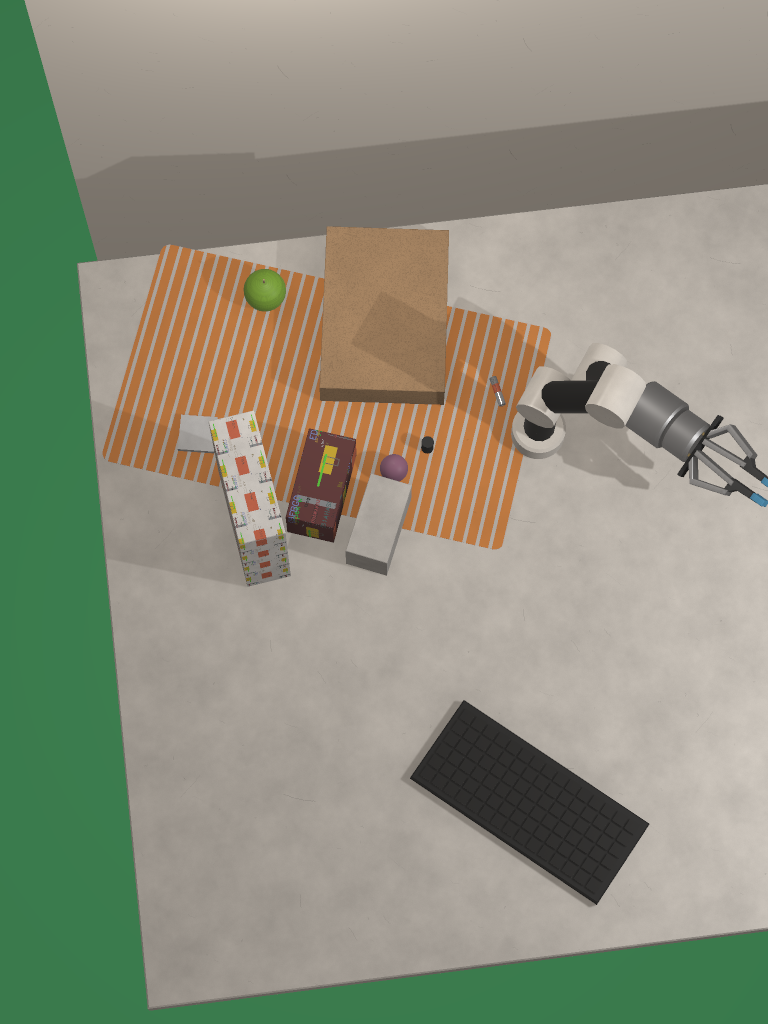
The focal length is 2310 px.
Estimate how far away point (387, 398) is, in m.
3.277
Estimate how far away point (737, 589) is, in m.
3.216
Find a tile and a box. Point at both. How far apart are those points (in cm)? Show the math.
Tile: pixel (195, 434), depth ≈ 327.2 cm
Box: pixel (250, 498), depth ≈ 303.5 cm
Offset in the image plane ≈ 13.0 cm
Depth offset = 327.2 − 303.5 = 23.7 cm
Straight-line distance = √(offset in the image plane² + depth offset²) = √(13.0² + 23.7²) = 27.0 cm
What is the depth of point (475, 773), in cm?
312.0
